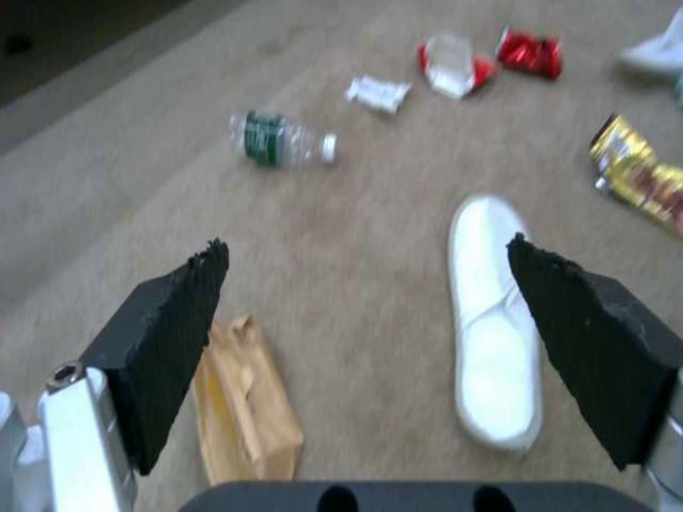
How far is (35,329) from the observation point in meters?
0.460

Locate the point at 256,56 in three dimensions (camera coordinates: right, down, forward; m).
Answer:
(-0.196, -0.338, 0.779)

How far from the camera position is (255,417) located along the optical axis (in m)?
0.349

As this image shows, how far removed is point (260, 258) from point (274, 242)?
0.092 ft

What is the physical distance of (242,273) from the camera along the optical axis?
482mm

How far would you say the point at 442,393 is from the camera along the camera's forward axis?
383 mm

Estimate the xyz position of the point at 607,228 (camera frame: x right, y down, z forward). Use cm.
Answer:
(36.7, -2.8, 47.7)

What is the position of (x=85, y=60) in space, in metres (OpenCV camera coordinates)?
(-0.620, -0.351, 0.822)

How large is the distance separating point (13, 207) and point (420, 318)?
2.247ft

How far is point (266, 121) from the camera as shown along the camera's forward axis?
1.799 feet

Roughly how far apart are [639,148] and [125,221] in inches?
30.73

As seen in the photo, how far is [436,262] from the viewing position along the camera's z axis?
0.469 meters

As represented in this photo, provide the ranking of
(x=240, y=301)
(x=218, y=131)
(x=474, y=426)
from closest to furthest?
(x=474, y=426), (x=240, y=301), (x=218, y=131)

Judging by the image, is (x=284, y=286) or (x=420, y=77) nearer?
(x=284, y=286)

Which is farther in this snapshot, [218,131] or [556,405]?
[218,131]

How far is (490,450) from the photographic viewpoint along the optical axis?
1.154ft

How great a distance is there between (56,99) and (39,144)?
0.124 m

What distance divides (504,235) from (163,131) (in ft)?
2.018

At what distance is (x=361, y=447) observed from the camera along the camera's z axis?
0.362 m

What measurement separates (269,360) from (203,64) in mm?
610

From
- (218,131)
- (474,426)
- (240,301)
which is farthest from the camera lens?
(218,131)

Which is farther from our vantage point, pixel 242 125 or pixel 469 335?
pixel 242 125

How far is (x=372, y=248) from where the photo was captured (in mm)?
489
